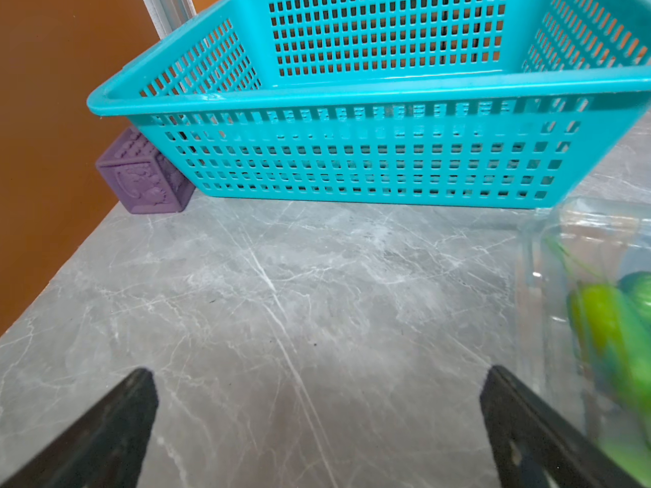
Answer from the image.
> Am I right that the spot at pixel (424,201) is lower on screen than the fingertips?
no
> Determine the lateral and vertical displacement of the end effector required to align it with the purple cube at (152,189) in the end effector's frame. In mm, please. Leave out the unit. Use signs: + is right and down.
-145, 40
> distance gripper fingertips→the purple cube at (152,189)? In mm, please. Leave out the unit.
249
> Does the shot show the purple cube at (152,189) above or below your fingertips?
above
